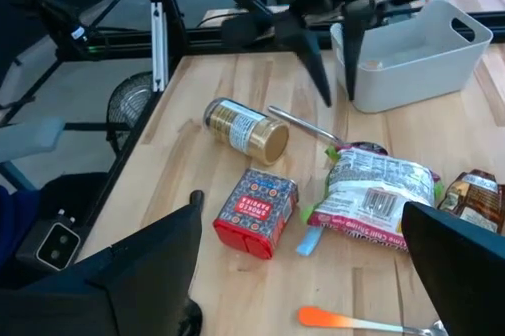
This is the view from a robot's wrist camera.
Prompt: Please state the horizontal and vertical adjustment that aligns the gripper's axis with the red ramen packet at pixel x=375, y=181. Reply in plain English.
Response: It's 0.087 m right and 0.076 m down in the gripper's frame.

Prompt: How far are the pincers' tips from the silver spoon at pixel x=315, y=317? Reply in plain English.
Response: roughly 0.236 m

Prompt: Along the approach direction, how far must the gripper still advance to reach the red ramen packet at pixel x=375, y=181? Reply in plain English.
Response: Around 0.208 m forward.

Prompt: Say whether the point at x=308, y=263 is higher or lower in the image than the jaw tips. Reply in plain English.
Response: In the image, the point at x=308, y=263 appears lower than the jaw tips.

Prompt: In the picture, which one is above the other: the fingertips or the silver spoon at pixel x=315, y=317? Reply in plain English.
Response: In the picture, the fingertips are above the silver spoon at pixel x=315, y=317.

